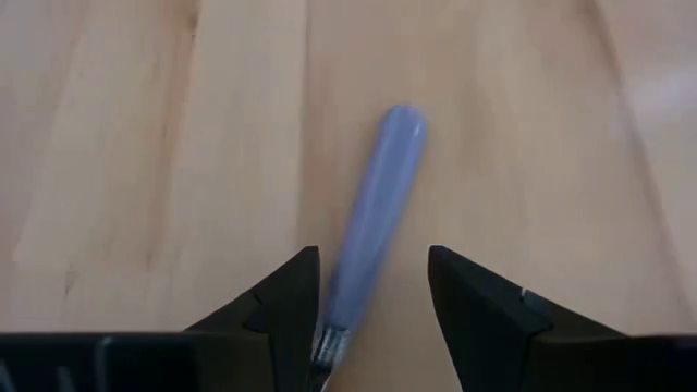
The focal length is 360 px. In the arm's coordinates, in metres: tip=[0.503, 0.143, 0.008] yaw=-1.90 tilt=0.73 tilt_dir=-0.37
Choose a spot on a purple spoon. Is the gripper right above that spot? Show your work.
Purple spoon: at (370, 207)
Where the gripper would land: (378, 261)
Offset right in the picture ≈ -0.002 m
Offset up in the picture ≈ 0.018 m
Picture right, in the arm's axes = (cos(yaw), sin(yaw)) = (cos(-1.90), sin(-1.90)) = (-0.323, -0.946)
Picture up, in the arm's axes = (-sin(yaw), cos(yaw)) = (0.946, -0.323)
Move = offset right × picture right + offset up × picture up = -0.002 × (-0.323, -0.946) + 0.018 × (0.946, -0.323) = (0.018, -0.004) m
Goal = tip + move = (0.503, 0.143) + (0.018, -0.004) = (0.521, 0.139) m
Length of the move = √(0.018² + (-0.004)²) = 0.018 m
Lined up (within 0.02 m)? 0.018 < 0.02, so yes
